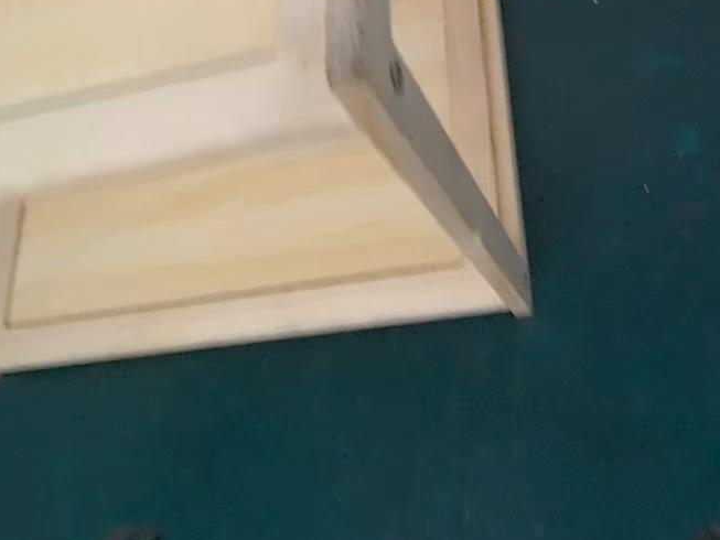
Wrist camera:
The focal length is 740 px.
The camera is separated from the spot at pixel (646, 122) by 35.7 cm.
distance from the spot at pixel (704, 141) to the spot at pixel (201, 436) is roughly 28.5 cm
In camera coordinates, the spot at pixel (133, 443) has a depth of 40.7 cm.
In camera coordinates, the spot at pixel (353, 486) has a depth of 36.4 cm.
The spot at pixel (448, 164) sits 22.0 cm from the camera.
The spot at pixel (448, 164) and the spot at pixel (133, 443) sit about 26.0 cm from each other.
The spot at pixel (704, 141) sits 34.7 cm from the camera.
